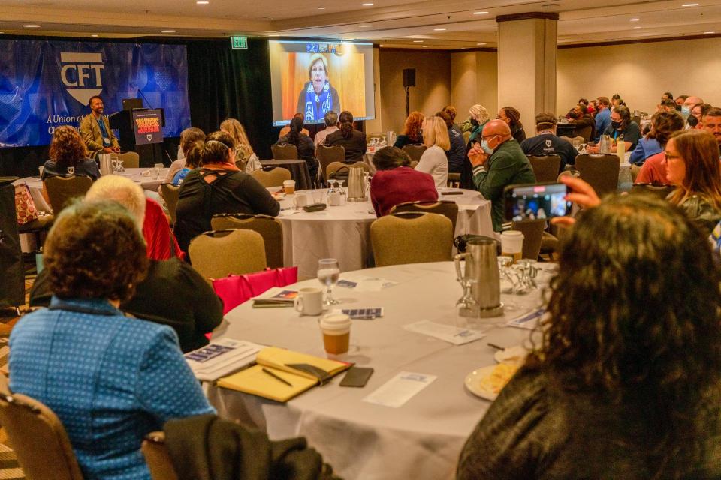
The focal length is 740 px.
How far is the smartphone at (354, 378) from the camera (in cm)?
217.4
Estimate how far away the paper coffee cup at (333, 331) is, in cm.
234.4
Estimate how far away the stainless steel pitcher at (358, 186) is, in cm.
615.6
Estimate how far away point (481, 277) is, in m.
2.705
